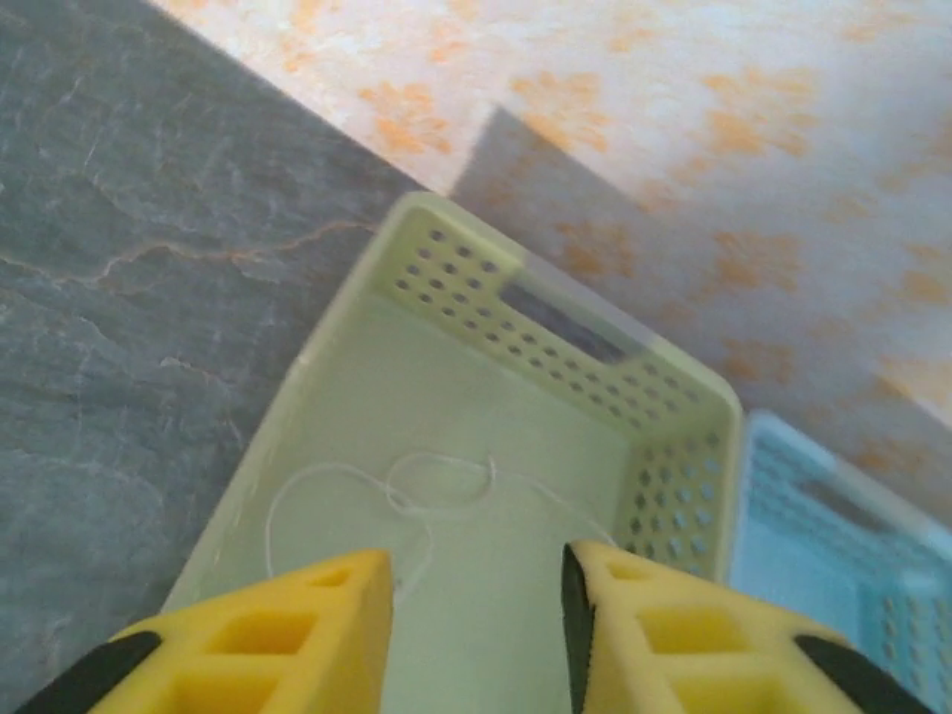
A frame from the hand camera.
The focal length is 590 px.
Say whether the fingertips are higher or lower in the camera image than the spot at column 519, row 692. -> higher
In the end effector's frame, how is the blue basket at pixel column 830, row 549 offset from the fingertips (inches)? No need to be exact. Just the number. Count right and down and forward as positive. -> (9, 8, 9)
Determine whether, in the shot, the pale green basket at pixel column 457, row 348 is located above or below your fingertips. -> above
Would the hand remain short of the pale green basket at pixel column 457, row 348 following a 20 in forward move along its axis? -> no
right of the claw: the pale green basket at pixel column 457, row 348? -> no
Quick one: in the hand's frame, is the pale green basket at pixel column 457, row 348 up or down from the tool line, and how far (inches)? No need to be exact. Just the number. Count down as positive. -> 3
